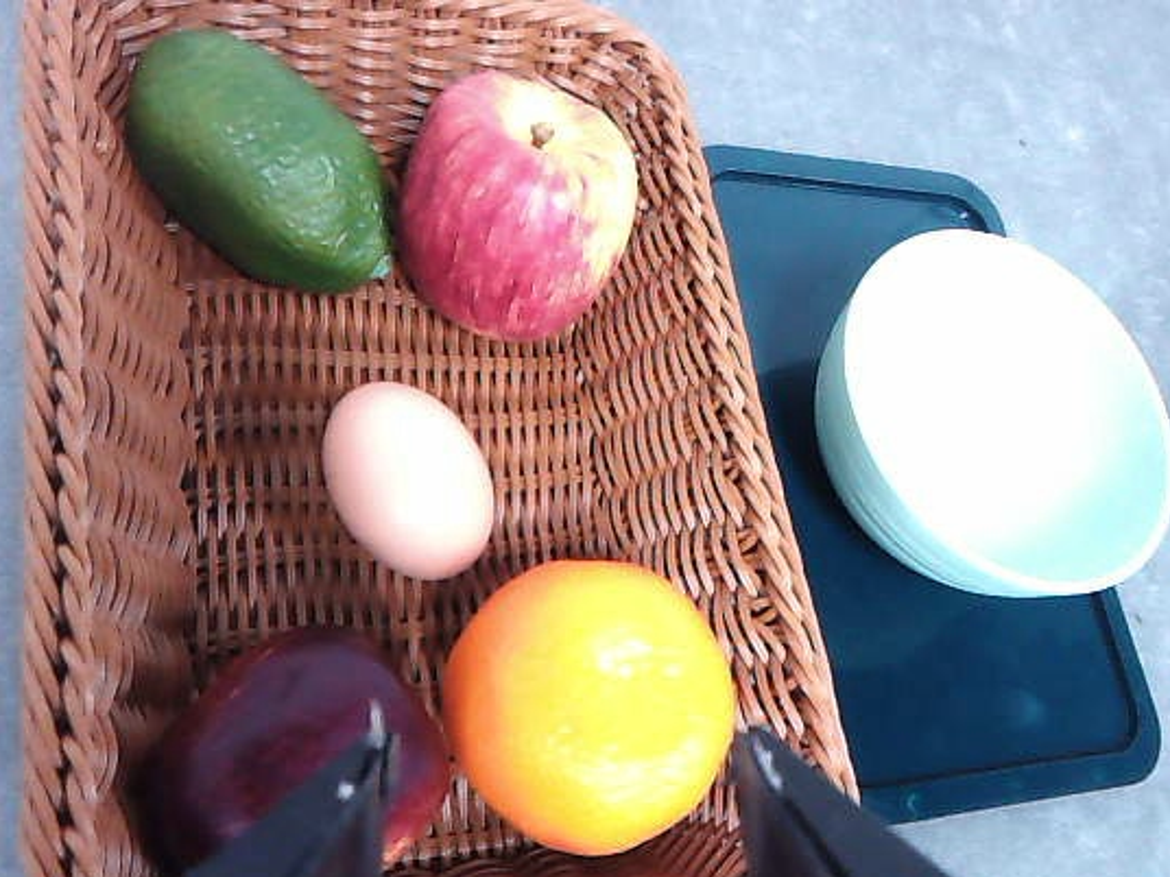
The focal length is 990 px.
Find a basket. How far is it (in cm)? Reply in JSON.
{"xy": [112, 435], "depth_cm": 24.6}
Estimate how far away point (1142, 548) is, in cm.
35.0
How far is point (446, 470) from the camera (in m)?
0.27
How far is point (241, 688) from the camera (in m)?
0.22
